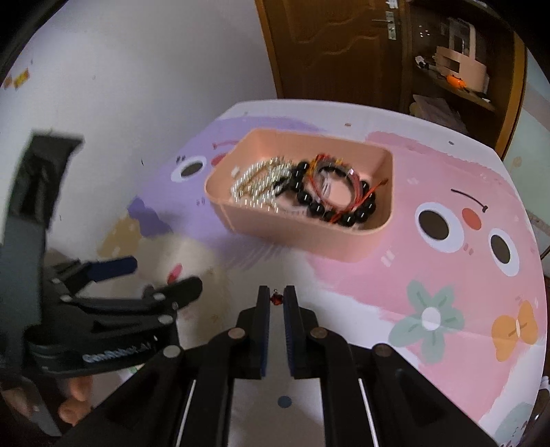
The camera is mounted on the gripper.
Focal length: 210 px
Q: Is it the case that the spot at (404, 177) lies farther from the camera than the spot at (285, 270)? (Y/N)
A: Y
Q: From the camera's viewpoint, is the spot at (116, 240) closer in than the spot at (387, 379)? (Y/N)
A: N
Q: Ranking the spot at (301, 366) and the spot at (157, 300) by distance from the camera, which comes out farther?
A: The spot at (157, 300)
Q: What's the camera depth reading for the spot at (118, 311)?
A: Roughly 0.080 m
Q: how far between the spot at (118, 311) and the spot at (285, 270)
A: Roughly 0.138 m
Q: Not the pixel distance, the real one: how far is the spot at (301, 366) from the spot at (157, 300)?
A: Roughly 0.083 m
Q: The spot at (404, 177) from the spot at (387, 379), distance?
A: Roughly 0.252 m
